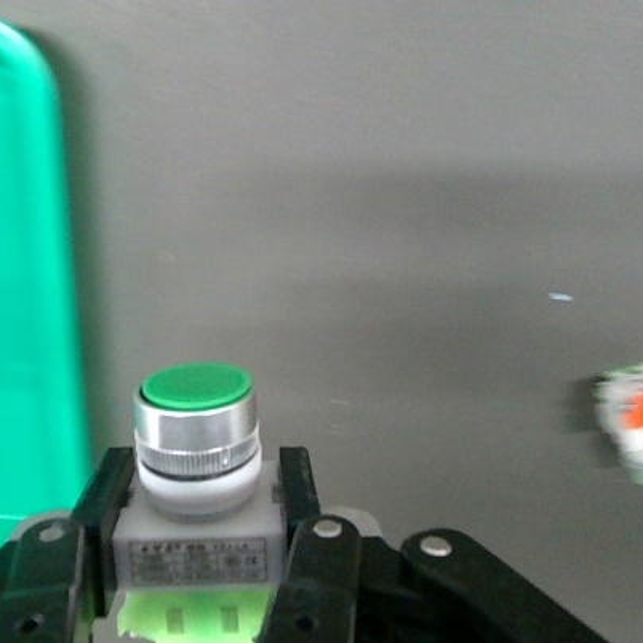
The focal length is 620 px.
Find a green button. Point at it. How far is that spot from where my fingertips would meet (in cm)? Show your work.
Where the fingertips would meet: pixel (207, 509), depth: about 16.4 cm
Green button: pixel (189, 387), depth: about 13.8 cm
Ahead = object depth - fingertip depth = 13.8 - 16.4 = -2.6 cm
Right of the fingertips: about -0.2 cm
Down from the fingertips: about -3.7 cm
Distance = sqrt(ahead^2 + right^2 + down^2) = sqrt((-2.6)^2 + (-0.2)^2 + (-3.7)^2) = 4.5 cm
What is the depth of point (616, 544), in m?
0.388
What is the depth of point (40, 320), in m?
0.356
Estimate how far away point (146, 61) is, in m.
0.307
